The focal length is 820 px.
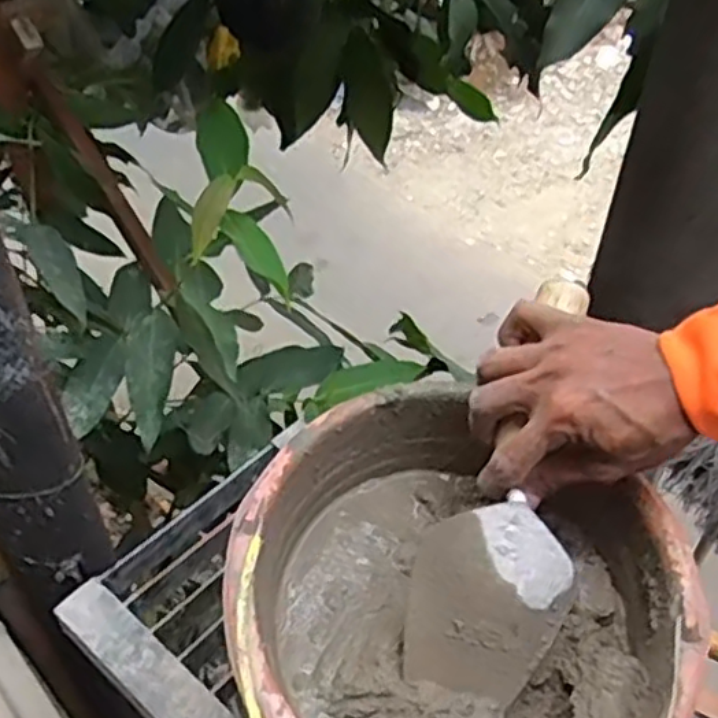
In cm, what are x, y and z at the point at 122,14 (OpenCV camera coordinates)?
(-45.9, -67.0, 163.9)

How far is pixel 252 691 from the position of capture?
1.347 feet

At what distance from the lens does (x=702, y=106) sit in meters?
1.029

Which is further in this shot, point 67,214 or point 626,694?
point 67,214

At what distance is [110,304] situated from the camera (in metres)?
1.474

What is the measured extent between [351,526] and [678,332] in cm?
24.7

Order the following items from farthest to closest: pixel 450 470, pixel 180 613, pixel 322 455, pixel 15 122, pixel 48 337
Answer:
pixel 15 122 → pixel 48 337 → pixel 180 613 → pixel 450 470 → pixel 322 455

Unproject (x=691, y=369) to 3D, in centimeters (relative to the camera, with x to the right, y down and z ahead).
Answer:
(18.4, 0.6, 44.7)

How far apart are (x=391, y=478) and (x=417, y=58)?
1.278 m

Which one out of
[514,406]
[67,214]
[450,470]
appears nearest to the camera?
[514,406]

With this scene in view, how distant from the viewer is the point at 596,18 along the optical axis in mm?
1137

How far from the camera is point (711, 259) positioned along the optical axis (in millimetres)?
1200

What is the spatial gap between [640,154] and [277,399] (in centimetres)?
72.3

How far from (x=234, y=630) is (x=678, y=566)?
255mm

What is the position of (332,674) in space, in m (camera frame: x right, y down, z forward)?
(-0.015, 0.185, 0.477)

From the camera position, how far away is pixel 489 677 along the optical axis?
0.461m

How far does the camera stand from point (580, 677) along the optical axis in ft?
1.585

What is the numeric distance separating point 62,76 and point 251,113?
1.660 feet

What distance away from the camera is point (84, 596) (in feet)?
2.113

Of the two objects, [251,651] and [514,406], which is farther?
[514,406]

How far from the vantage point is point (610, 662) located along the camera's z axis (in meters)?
0.479

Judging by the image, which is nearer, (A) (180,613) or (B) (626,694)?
(B) (626,694)

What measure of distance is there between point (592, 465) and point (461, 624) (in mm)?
118
